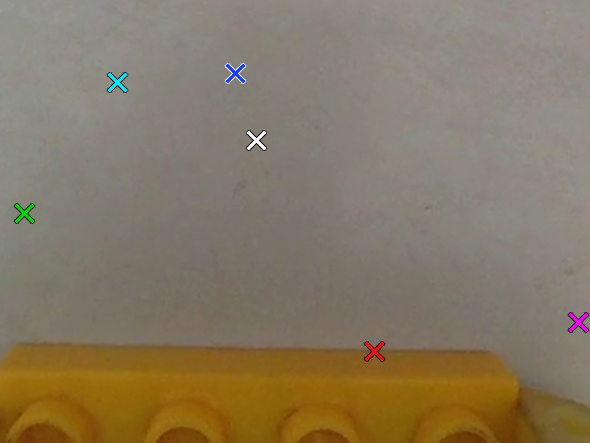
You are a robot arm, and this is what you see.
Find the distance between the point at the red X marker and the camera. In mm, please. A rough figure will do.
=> Around 96mm
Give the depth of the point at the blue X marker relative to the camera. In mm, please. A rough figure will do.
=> Around 88mm
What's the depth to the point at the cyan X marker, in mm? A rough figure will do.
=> Around 87mm
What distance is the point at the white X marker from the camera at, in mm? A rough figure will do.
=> Around 90mm
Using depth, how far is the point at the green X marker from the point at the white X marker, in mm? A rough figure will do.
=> Around 31mm
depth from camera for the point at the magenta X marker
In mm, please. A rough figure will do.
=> Around 97mm
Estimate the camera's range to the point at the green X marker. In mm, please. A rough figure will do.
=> Around 89mm
